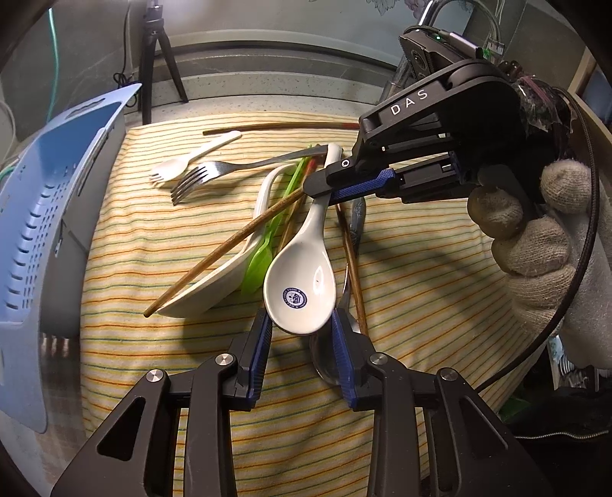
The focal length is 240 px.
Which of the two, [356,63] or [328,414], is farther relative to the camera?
[356,63]

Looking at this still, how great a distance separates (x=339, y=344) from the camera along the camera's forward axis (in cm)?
9.2

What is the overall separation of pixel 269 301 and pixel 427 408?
0.09m

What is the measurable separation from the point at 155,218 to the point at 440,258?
24.6 cm

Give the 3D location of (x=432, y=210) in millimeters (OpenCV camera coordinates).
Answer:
(138, -46, 220)

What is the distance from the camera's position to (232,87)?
0.34 metres

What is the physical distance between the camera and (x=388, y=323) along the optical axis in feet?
0.49

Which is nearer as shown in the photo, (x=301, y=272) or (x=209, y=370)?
(x=209, y=370)

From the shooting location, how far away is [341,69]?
1.207 ft

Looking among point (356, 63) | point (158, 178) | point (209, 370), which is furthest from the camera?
point (356, 63)

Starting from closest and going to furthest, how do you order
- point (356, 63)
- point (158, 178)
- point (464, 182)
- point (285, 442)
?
point (285, 442) < point (464, 182) < point (158, 178) < point (356, 63)

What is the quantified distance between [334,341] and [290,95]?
0.46m

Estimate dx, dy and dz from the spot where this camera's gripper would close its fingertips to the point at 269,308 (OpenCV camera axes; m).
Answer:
(-0.015, -0.009, -0.021)

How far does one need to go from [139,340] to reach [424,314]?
0.20 meters

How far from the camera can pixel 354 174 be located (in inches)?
5.57

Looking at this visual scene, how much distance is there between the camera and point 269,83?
0.36 metres

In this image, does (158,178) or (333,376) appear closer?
(333,376)

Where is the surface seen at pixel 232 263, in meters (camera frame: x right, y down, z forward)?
(-0.037, 0.005, 0.123)

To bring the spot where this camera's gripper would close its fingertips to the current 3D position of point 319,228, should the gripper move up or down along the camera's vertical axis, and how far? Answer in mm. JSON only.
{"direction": "up", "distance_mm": 51}

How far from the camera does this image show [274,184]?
198 millimetres

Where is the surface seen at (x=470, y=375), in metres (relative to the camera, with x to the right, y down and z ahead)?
(0.136, 0.098, 0.134)

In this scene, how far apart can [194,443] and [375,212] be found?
206 mm

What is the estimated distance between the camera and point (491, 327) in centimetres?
15.7

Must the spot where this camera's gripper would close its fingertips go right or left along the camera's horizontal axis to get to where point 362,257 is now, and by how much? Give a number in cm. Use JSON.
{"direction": "right", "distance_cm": 4.7}

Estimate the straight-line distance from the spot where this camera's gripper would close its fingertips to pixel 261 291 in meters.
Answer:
0.03

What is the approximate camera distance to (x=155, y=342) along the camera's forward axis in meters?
0.11

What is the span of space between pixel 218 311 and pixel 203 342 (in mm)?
22
